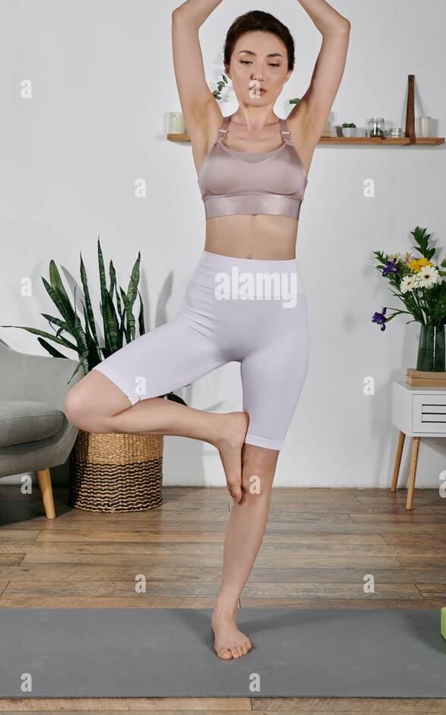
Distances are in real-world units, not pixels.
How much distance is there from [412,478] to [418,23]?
2.08 metres

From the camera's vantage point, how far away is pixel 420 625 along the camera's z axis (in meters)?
2.67

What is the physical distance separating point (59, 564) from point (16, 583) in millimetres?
230

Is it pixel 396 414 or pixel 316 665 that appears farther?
pixel 396 414

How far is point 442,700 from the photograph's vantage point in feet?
7.31

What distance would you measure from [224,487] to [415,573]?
148cm

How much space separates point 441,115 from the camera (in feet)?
14.6

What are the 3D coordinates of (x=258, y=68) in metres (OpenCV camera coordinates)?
(0.09, -0.73, 2.42)

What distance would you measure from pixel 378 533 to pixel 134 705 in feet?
5.67

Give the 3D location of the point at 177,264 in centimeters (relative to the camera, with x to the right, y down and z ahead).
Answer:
(-21, -43, 450)

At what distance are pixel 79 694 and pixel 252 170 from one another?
1.29 meters

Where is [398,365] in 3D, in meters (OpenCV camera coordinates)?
(0.82, 0.04, 4.53)

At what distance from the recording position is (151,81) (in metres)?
4.42

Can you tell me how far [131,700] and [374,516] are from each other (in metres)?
1.99

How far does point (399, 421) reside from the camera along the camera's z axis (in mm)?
4278

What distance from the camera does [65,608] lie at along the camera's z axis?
2797 mm

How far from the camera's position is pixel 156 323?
4549mm

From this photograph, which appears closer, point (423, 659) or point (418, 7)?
point (423, 659)

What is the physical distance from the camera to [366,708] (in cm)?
218

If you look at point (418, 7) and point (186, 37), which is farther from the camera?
point (418, 7)

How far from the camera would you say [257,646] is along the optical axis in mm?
2522
